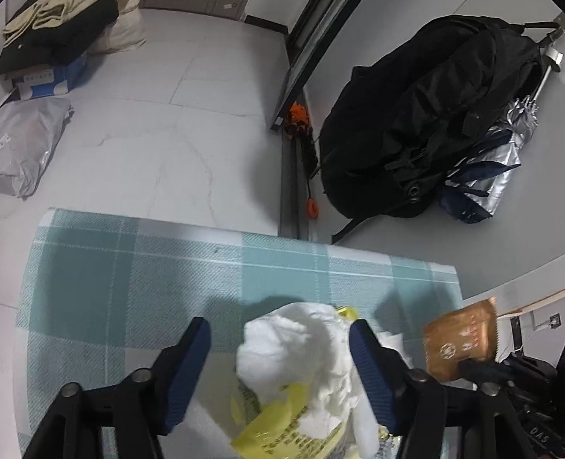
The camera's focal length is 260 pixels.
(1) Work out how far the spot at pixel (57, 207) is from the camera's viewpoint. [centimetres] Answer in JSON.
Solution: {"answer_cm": 50.0}
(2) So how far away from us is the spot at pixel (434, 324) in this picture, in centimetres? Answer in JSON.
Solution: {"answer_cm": 16.3}
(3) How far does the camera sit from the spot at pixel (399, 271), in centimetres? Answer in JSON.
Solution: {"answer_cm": 24.2}
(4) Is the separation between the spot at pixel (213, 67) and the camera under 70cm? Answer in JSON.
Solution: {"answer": false}
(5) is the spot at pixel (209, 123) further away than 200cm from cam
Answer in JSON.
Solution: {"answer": false}
